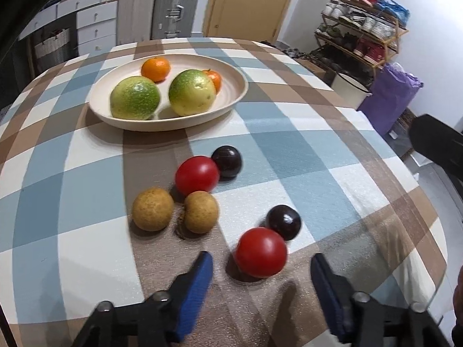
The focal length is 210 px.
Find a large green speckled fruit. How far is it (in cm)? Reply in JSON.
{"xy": [135, 97], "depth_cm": 13.8}
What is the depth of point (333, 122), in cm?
28.3
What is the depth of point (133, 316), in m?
0.06
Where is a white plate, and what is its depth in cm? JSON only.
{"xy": [234, 87], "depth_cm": 24.0}
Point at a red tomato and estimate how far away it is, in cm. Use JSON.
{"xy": [262, 250], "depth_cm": 11.4}
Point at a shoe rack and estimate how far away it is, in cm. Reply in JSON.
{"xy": [392, 51], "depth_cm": 94.7}
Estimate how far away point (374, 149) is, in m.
0.28
